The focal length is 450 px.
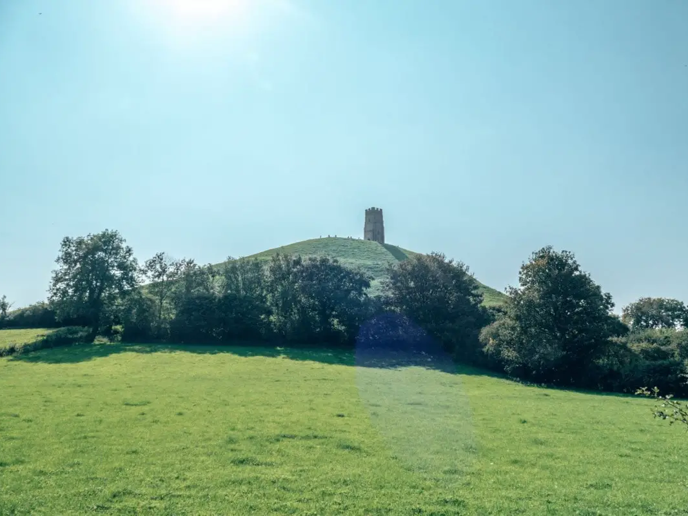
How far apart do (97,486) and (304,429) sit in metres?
8.27

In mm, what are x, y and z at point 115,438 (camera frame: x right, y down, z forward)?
(-8759, 6913, 17409)

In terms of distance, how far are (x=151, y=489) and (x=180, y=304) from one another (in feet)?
156

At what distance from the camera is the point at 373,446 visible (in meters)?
16.9

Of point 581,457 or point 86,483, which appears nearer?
point 86,483

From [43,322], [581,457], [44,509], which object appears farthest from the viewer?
[43,322]

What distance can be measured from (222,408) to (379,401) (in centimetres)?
899

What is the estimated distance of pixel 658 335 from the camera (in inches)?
1647

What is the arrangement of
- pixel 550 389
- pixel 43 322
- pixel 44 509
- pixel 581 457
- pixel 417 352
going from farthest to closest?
pixel 43 322, pixel 417 352, pixel 550 389, pixel 581 457, pixel 44 509

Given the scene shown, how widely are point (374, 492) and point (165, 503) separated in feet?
18.2

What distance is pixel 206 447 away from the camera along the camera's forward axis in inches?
641

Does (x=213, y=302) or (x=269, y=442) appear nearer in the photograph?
(x=269, y=442)

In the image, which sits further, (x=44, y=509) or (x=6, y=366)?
(x=6, y=366)

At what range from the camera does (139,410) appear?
73.3 feet

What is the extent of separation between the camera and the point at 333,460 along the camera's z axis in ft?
50.2

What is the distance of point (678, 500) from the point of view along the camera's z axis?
1205 centimetres

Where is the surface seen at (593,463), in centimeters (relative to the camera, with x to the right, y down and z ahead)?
(867, 714, 1552)

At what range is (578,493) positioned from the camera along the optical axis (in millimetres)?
12722

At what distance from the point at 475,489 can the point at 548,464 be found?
3976 millimetres

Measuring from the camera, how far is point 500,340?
42939 mm

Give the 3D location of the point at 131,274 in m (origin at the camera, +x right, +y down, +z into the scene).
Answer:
(-28.93, 2.28, 61.83)

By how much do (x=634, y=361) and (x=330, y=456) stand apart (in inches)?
1251

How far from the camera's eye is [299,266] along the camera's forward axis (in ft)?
207
